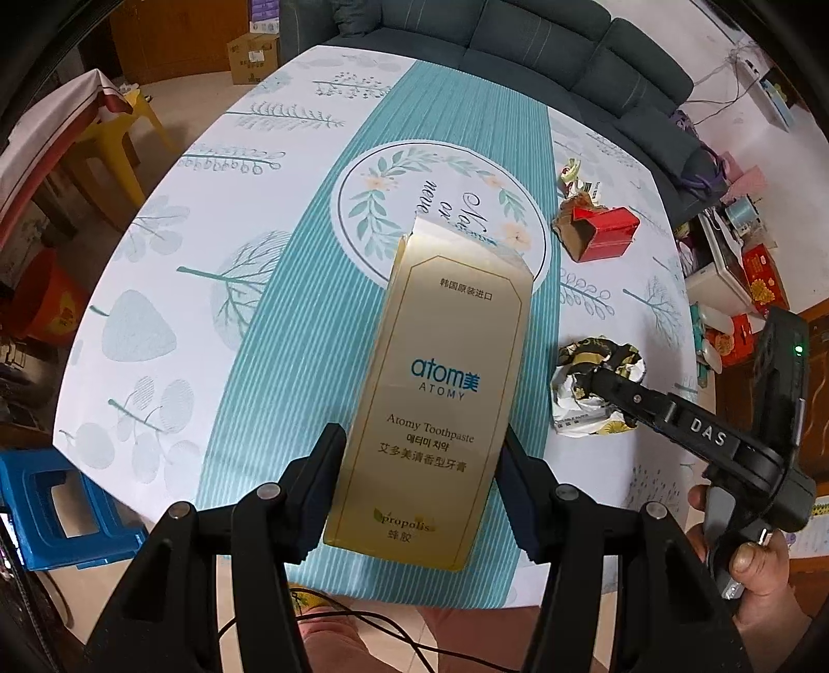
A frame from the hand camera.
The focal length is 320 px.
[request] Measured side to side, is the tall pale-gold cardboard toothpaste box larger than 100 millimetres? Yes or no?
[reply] no
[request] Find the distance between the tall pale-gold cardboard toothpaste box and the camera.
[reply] 102 millimetres
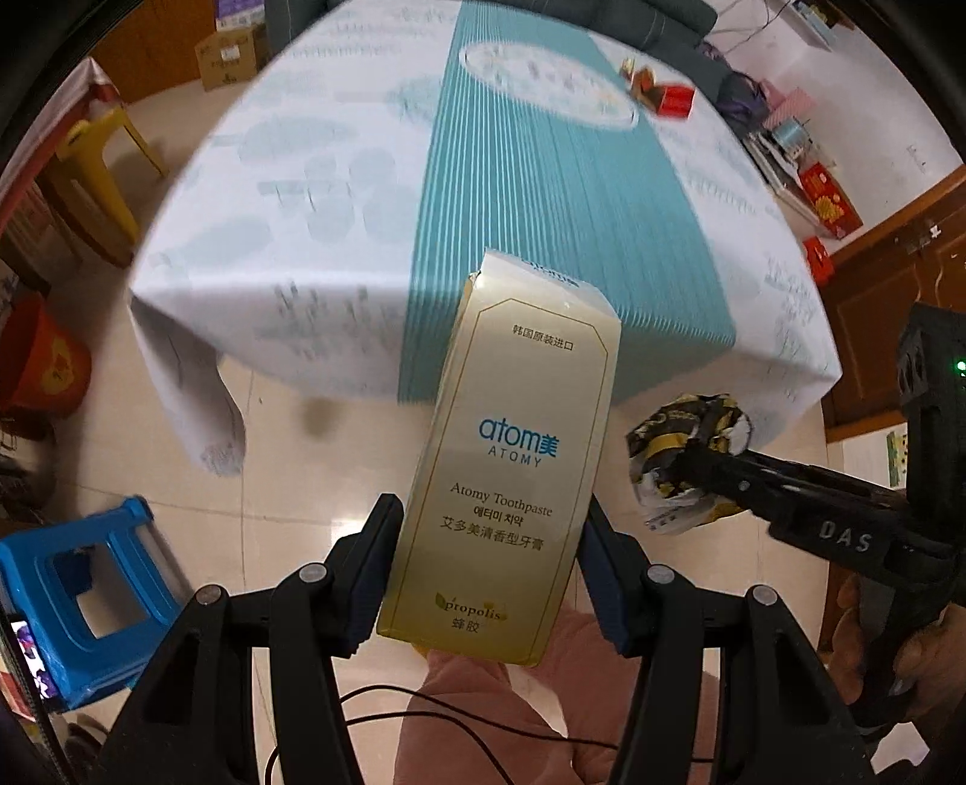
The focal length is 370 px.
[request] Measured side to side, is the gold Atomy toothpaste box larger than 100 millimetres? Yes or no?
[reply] no
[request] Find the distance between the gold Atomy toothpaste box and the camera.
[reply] 101 millimetres
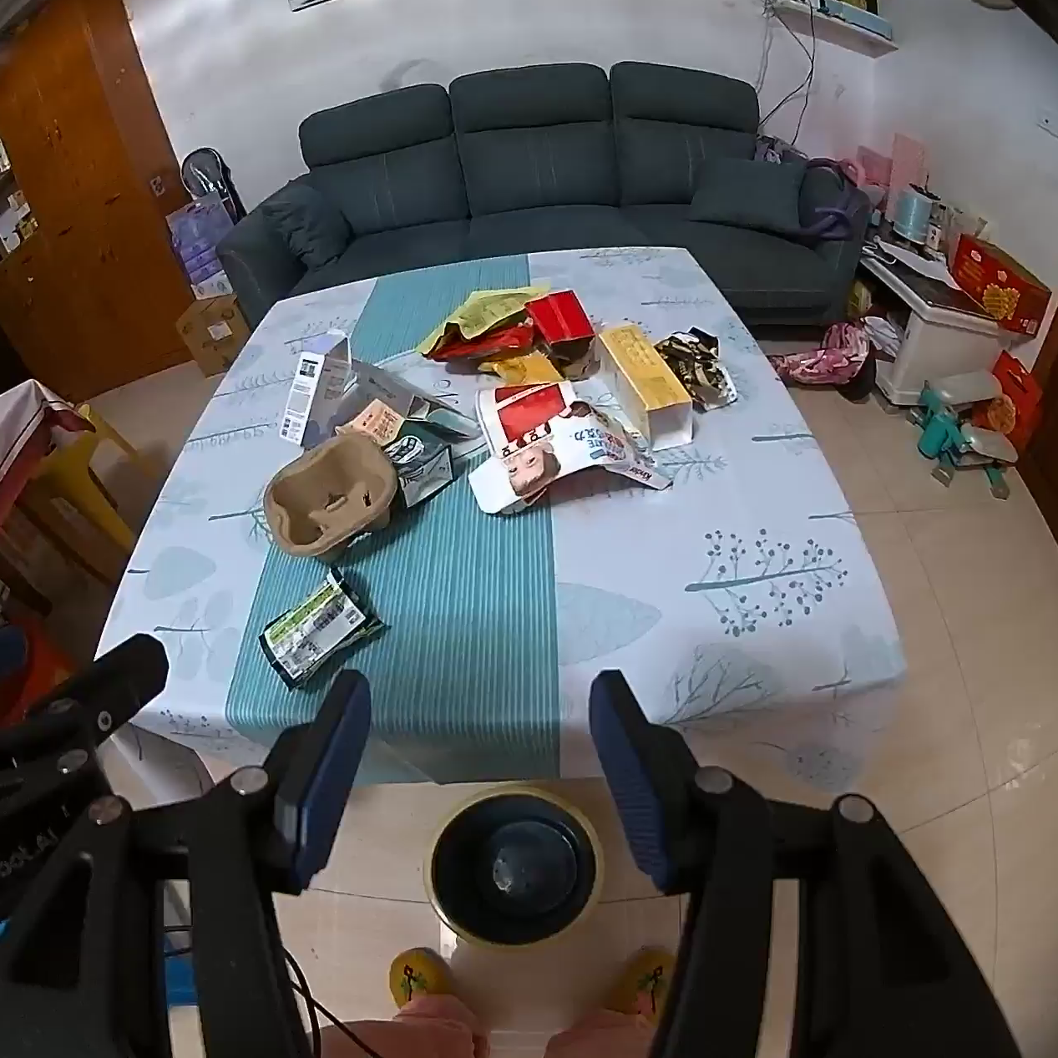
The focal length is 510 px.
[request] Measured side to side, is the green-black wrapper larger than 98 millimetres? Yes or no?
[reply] no
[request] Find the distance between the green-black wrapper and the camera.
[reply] 330 millimetres
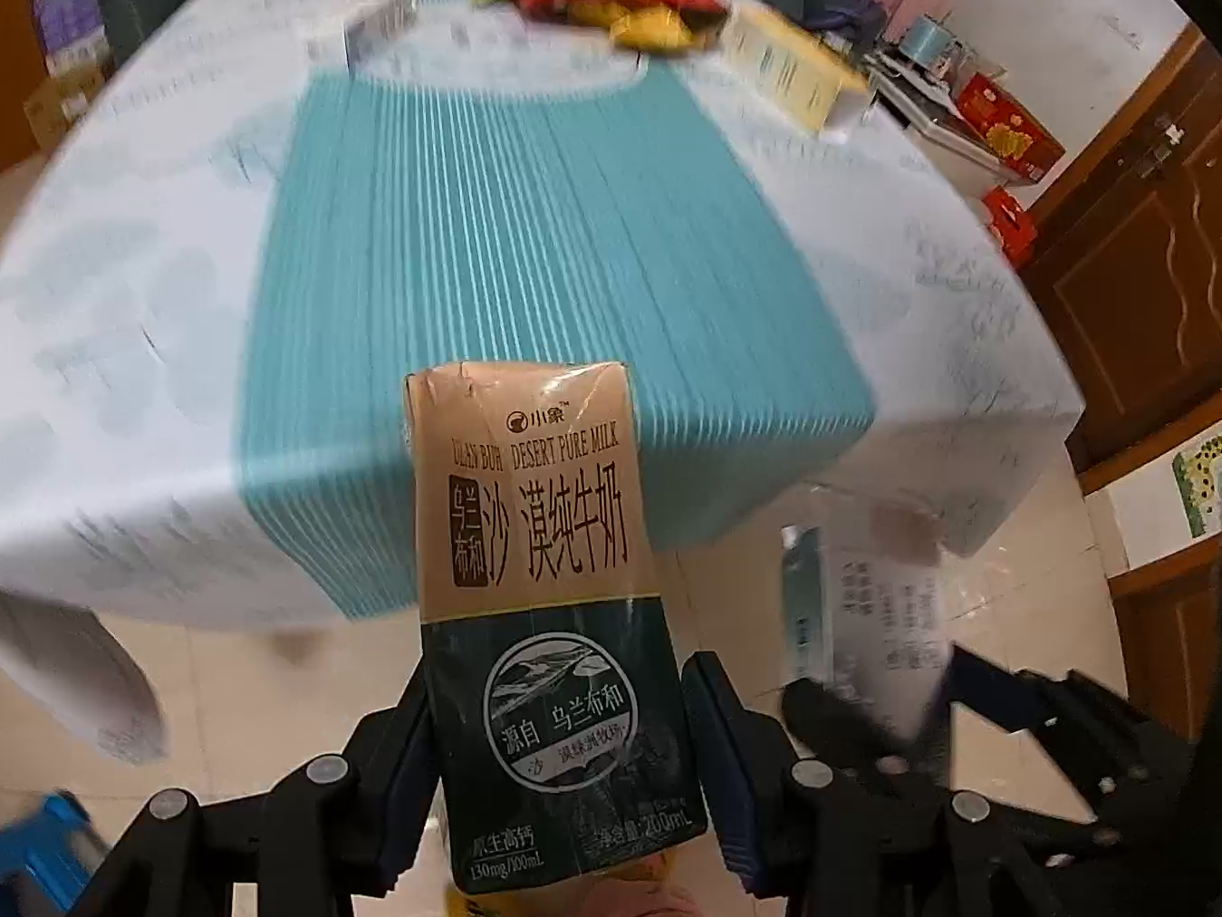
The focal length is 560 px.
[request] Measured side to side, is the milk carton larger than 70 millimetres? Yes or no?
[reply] no
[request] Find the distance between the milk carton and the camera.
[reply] 100 millimetres
